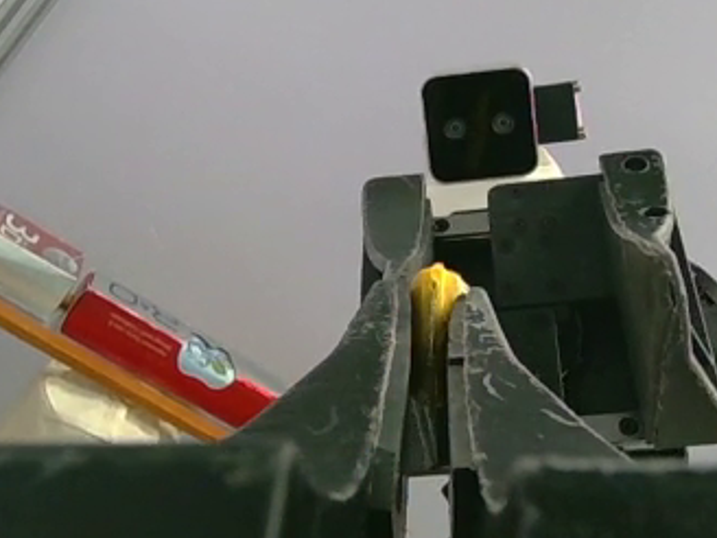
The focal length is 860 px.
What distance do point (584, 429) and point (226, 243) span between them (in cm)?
81.8

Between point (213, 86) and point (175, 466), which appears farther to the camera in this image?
point (213, 86)

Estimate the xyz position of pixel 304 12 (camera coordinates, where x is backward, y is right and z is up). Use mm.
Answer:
(-876, -55, 267)

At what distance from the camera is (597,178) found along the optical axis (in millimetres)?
290

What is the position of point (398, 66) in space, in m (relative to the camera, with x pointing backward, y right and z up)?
(-0.864, 0.042, 0.208)

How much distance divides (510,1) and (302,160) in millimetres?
269

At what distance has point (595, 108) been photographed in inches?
32.95

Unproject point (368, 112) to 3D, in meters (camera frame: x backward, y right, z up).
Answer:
(-0.868, 0.011, 0.161)

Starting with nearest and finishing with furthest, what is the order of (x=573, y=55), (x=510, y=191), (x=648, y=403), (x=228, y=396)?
(x=648, y=403), (x=510, y=191), (x=228, y=396), (x=573, y=55)

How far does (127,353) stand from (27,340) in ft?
0.245

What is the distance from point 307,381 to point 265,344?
78.9 centimetres

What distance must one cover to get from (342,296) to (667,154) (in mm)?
359

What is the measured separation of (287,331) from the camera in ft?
2.891

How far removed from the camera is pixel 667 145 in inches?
32.60

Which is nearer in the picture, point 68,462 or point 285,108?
point 68,462

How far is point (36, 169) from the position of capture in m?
0.914

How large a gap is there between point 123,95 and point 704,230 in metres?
0.613

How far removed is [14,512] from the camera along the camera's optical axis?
0.035 m

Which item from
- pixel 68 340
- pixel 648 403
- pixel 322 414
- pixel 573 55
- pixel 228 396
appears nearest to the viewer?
pixel 322 414

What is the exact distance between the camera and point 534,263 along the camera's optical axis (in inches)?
10.92

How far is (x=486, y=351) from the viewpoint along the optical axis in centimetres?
11.2

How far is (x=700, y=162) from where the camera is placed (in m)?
0.824
